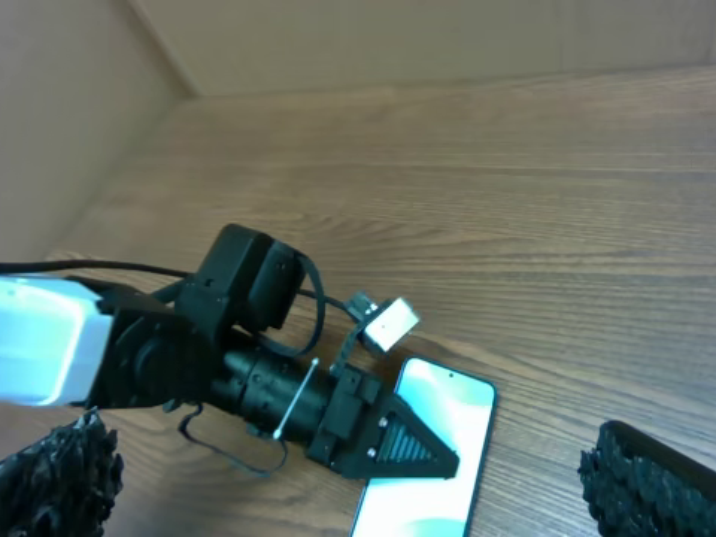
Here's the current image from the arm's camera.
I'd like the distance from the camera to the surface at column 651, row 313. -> 14.7 inches
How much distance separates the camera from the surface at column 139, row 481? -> 18.4 inches
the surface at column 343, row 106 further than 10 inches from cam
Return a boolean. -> true
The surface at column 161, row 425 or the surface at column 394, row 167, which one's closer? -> the surface at column 161, row 425
